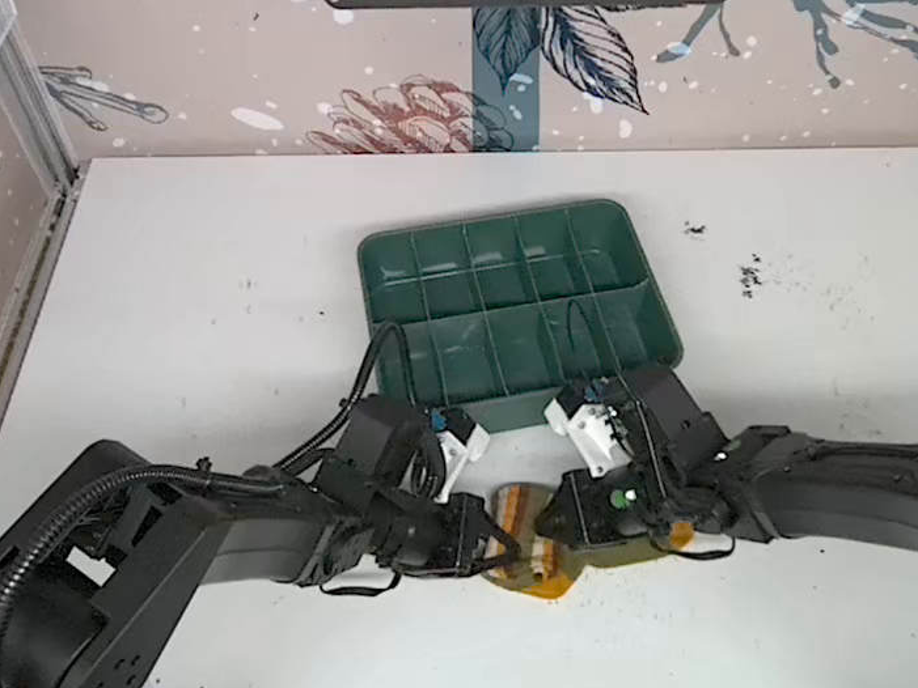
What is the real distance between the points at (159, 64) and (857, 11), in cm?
82.5
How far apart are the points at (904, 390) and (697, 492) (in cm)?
42.9
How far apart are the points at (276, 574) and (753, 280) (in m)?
0.678
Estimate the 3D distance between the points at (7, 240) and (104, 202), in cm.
12.2
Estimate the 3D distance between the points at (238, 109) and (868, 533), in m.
0.894
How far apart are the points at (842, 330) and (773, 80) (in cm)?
33.1
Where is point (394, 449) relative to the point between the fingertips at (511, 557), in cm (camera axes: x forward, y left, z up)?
-11.6, 9.9, 12.6
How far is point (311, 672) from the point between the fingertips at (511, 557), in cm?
20.3
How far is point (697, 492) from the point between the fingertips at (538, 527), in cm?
23.6
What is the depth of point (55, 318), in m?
1.080
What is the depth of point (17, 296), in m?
1.162
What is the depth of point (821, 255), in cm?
112.6
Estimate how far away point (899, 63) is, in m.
1.168
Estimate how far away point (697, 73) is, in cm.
118.2
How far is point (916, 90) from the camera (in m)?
1.198
